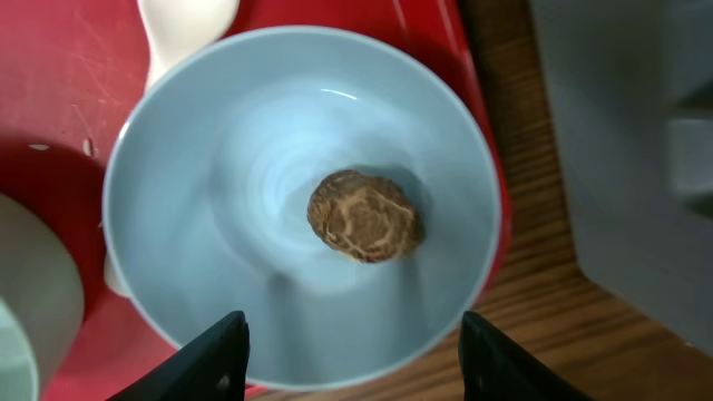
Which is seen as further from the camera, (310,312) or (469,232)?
(310,312)

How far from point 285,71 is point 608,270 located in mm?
155

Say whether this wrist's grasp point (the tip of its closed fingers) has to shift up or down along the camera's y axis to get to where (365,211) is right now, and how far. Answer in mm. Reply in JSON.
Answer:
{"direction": "up", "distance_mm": 30}

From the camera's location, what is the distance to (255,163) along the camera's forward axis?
14.5 cm

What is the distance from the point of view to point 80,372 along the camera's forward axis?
178 millimetres

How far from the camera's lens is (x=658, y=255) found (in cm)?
12.4

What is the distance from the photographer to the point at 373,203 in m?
0.127

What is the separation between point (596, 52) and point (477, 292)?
0.087 meters

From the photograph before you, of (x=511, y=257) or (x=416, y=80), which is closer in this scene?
(x=416, y=80)

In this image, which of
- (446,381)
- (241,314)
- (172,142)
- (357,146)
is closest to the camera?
(241,314)

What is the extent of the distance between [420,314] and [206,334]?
0.258ft

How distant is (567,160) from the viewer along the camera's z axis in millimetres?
153

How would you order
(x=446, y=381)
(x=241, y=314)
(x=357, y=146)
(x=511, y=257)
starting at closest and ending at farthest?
(x=241, y=314) → (x=357, y=146) → (x=511, y=257) → (x=446, y=381)

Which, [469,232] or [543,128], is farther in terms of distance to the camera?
[543,128]

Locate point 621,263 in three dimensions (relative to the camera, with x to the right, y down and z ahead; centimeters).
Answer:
(10.7, 2.5, 14.6)

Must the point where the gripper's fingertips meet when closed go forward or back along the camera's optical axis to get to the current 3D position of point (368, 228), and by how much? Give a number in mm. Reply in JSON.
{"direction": "forward", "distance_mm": 32}

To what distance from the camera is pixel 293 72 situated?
0.124 meters

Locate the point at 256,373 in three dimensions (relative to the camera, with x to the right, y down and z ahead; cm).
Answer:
(-3.6, 6.1, 12.8)

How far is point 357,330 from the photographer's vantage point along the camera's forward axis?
0.471 ft

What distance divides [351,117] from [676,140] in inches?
4.03

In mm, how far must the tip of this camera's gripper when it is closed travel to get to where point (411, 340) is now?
40

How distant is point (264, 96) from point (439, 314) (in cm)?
10.0

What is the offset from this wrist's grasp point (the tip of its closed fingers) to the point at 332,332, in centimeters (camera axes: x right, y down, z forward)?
(-0.9, 1.9, 5.0)

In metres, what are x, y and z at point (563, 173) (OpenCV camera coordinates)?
(0.091, -0.013, 0.160)

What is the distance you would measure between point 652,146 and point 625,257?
0.053 meters

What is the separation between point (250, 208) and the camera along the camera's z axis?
15.1 cm

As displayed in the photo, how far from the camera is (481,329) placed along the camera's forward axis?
8.0cm
